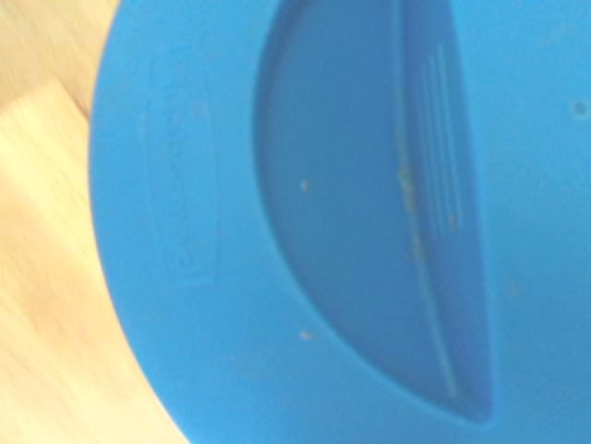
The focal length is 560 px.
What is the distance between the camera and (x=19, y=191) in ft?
1.098

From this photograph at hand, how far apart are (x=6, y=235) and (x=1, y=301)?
41 millimetres

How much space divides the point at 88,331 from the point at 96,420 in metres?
0.060

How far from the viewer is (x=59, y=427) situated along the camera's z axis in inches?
14.21

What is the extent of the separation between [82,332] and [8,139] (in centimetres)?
12.5

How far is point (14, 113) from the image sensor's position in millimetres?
328

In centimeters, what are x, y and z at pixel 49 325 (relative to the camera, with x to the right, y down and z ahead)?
(-15.3, 6.7, 35.0)

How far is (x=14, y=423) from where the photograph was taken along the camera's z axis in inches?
14.00

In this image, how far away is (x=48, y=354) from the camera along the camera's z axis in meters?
0.353

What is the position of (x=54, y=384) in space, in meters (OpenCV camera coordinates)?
(-0.153, 0.105, 0.356)

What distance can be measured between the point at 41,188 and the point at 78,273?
5.6 cm

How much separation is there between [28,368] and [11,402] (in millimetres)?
25

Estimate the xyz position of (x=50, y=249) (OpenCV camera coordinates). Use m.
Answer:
(-0.150, 0.020, 0.343)

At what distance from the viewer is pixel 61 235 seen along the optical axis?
1.125ft

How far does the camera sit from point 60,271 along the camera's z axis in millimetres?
346

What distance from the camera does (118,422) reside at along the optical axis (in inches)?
14.53

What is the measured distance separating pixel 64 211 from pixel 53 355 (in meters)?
0.092

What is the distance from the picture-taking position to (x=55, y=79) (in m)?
0.330
